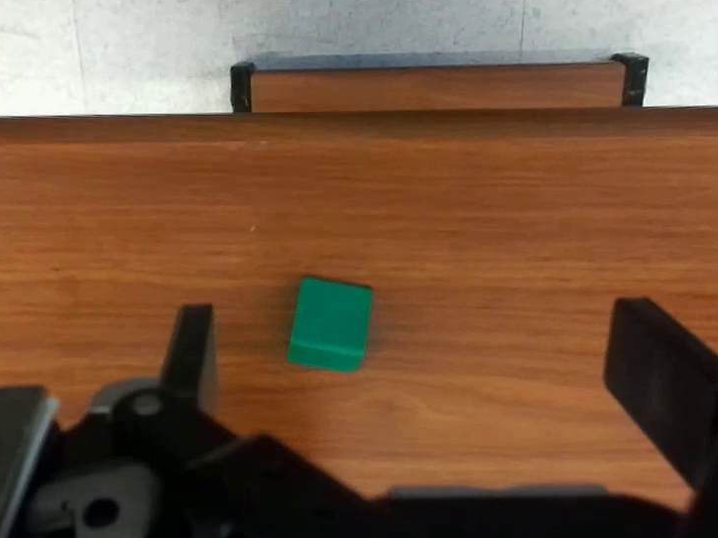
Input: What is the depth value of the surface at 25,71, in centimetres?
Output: Somewhere near 98.3 centimetres.
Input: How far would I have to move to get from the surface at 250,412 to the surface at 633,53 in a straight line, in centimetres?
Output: Just about 85.4 centimetres.
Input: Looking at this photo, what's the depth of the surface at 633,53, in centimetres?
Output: 98.3 centimetres, roughly.
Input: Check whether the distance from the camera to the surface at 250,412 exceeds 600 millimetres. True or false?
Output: false
